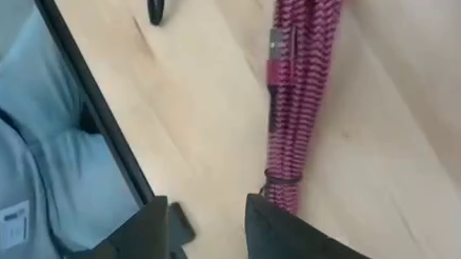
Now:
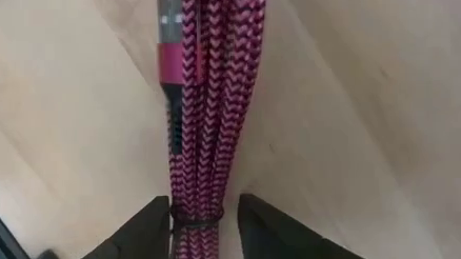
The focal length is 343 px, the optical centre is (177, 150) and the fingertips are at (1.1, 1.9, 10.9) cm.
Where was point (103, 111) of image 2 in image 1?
[227, 103]
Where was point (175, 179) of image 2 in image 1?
[270, 150]
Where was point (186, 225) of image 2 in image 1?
[274, 182]
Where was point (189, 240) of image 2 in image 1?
[275, 192]
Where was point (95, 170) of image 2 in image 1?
[217, 145]
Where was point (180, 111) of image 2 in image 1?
[276, 103]
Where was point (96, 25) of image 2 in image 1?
[229, 45]
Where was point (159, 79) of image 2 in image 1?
[267, 81]
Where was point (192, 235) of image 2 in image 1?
[277, 189]
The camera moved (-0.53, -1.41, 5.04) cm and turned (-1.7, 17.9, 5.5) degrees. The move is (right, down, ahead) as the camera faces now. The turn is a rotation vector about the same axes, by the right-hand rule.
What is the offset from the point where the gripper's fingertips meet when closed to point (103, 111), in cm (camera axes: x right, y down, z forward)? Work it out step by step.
Same point in image 1: (227, 103)
Lens distortion: small
Corrected for the turn = (227, 103) rotated by (1.7, -17.9, -5.5) degrees = (114, 93)
Parallax in y = 93 - 111 = -18 px
Pixels from centre = 93 - 150 = -57 px
Depth = (focal length * move down - pixels from centre * move ahead) / parallax = (343 * (-1.41) - (-57) * 5.04) / (-18) = (-483.63 - (-287.28)) / (-18) = -196.35 / (-18) = 10.9 cm
Right of the camera = (x - centre x) * depth / focal length = (103 - 177) * 10.9 / 343 = -2.4 cm
Down from the camera = (y - centre y) * depth / focal length = (111 - 150) * 10.9 / 343 = -1.2 cm
From the fingertips = (right, down, depth) - fingertips = (-2.4, -1.2, 10.9) - (1.1, 1.9, 10.9) = (-3.5, -3.1, 0.0) cm
If I closed now, would that point be between the fingertips? no
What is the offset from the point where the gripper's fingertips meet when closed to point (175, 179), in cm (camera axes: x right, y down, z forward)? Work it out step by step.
Same point in image 1: (270, 150)
Lens distortion: small
Corrected for the turn = (270, 150) rotated by (1.7, -17.9, -5.5) degrees = (160, 136)
Parallax in y = 136 - 179 = -43 px
Pixels from centre = 136 - 150 = -14 px
Depth = (focal length * move down - pixels from centre * move ahead) / parallax = (343 * (-1.41) - (-14) * 5.04) / (-43) = (-483.63 - (-70.56)) / (-43) = -413.07 / (-43) = 9.6 cm
Right of the camera = (x - centre x) * depth / focal length = (175 - 177) * 9.6 / 343 = -0.1 cm
Down from the camera = (y - centre y) * depth / focal length = (179 - 150) * 9.6 / 343 = 0.8 cm
From the fingertips = (right, down, depth) - fingertips = (-0.1, 0.8, 9.6) - (1.1, 1.9, 10.9) = (-1.2, -1.1, -1.3) cm
If I closed now, would that point be between the fingertips? maybe
